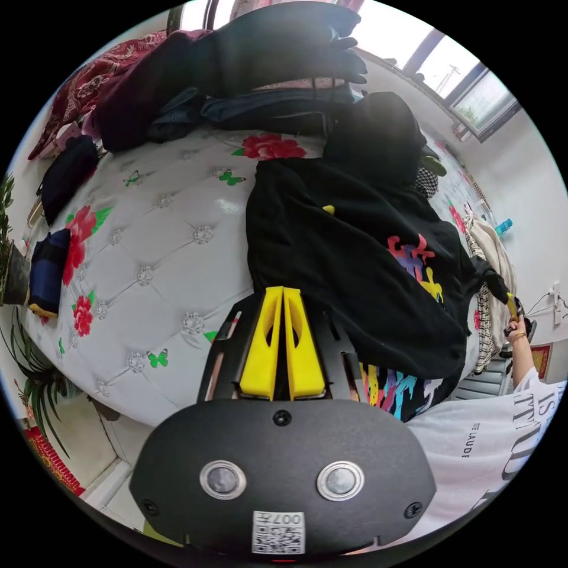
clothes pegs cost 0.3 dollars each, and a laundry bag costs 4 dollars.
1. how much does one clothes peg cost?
one clothes peg costs 0.3 dollars.
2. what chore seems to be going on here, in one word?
folding
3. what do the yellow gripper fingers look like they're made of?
they look like they're made of plastic.
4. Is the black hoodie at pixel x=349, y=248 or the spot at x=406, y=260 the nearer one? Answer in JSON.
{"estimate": "black hoodie at pixel x=349, y=248"}
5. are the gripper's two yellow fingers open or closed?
they're closed, or very nearly so.
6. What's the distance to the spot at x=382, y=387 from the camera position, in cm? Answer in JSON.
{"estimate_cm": 25.9}
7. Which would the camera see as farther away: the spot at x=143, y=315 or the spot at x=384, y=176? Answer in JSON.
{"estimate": "spot at x=384, y=176"}
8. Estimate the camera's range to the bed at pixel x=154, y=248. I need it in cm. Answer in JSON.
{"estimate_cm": 25.7}
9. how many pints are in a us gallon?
8 pints
